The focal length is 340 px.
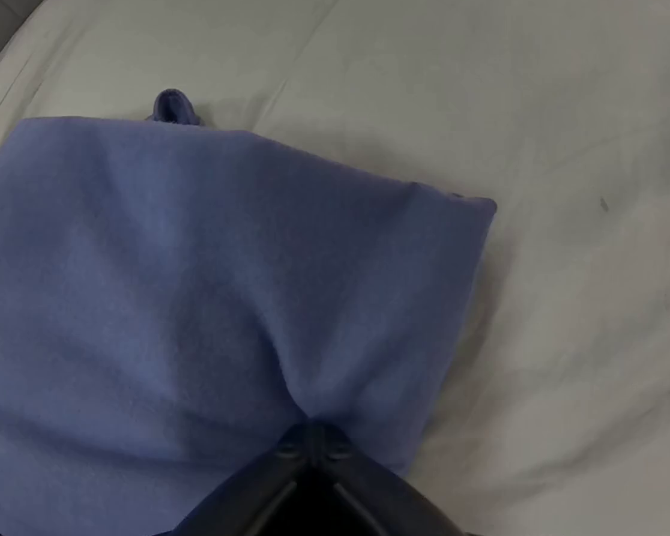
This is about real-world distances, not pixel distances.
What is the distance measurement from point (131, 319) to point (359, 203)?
0.272 feet

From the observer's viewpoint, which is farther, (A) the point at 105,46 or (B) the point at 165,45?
(A) the point at 105,46

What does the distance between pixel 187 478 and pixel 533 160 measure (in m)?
0.159

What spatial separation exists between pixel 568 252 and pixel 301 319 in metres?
0.083

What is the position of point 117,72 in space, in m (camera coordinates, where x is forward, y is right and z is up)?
(0.172, -0.140, 0.132)

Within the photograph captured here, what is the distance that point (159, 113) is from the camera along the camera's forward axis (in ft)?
0.427

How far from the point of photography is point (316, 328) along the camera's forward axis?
0.319 feet

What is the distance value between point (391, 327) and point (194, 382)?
0.205ft

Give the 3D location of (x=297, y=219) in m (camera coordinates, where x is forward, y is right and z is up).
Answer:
(0.098, -0.011, 0.014)

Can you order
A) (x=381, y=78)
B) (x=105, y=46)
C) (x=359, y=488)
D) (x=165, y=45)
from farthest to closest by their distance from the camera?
(x=105, y=46), (x=165, y=45), (x=381, y=78), (x=359, y=488)

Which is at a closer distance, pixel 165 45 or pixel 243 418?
pixel 243 418

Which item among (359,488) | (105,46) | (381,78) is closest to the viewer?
(359,488)

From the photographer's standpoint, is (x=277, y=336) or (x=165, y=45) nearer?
(x=277, y=336)

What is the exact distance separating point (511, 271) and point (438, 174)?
0.123 ft

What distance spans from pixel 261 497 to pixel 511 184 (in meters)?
0.112

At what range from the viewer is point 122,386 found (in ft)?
0.323

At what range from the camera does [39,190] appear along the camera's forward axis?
0.103m

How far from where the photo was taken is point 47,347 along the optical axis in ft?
0.335

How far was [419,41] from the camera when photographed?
0.402 feet

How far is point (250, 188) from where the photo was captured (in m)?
0.096

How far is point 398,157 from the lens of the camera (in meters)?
0.108

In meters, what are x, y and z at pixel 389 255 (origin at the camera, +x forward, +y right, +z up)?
(0.099, 0.016, 0.004)

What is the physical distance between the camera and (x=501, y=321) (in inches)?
3.67
